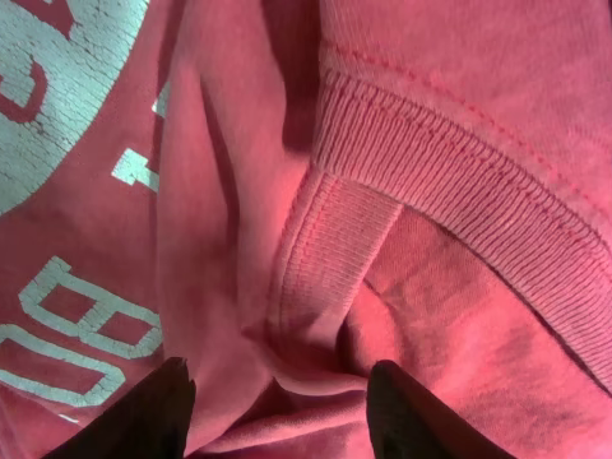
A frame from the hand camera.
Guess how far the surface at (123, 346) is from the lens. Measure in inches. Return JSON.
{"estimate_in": 4.7}

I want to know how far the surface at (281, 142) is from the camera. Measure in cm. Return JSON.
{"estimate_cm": 9.4}

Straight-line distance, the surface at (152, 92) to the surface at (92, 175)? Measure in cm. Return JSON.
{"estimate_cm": 2.7}

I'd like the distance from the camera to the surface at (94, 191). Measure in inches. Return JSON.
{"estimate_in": 4.1}

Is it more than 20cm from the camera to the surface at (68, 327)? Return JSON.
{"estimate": false}

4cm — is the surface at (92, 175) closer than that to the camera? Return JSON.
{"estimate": false}

